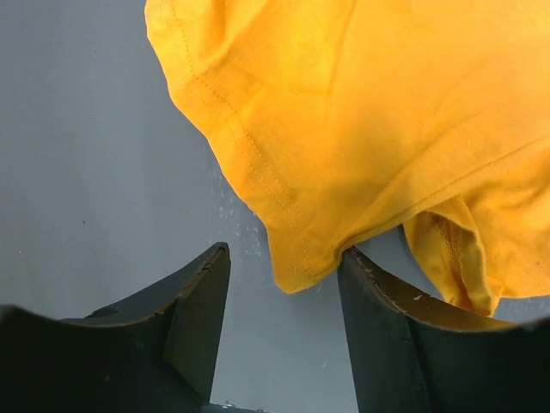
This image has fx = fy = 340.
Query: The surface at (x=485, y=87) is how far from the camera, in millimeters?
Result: 104 millimeters
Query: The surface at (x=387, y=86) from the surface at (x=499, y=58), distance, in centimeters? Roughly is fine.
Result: 3 centimeters
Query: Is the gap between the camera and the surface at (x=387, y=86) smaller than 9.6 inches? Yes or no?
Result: yes
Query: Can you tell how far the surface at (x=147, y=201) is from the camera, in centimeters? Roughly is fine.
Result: 19 centimeters
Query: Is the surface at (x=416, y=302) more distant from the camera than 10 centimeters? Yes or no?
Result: no
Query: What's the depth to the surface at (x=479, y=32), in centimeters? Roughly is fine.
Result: 11 centimeters
